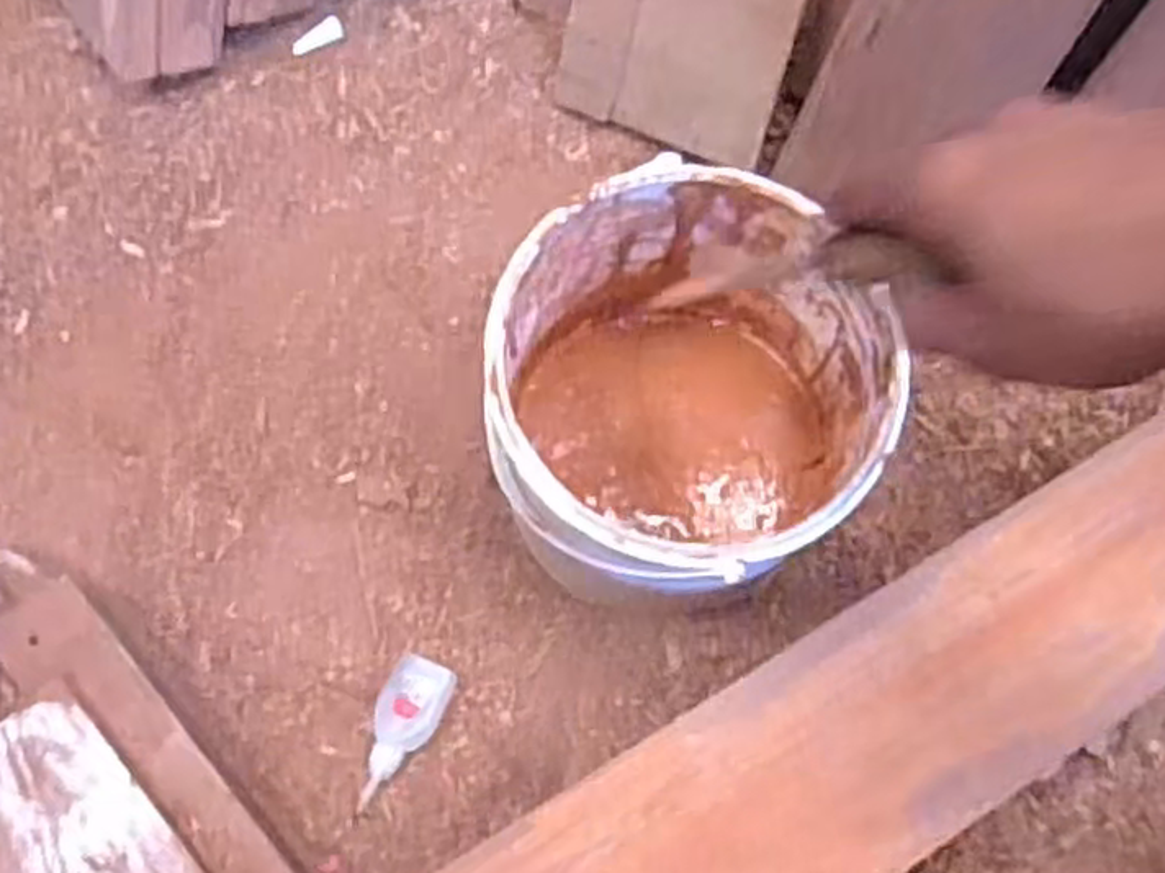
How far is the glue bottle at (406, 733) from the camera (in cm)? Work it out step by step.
Opposite edges: (428, 659), (358, 814)
Physical span ≈ 9.1 cm
Span in pixels = sqrt((428 - 358)^2 + (814 - 659)^2) = 170 px
Focal length ≈ 1140 px
Distance = focal length * physical span / span in pixels = 1140 * 9.1 / 170 = 61.0 cm
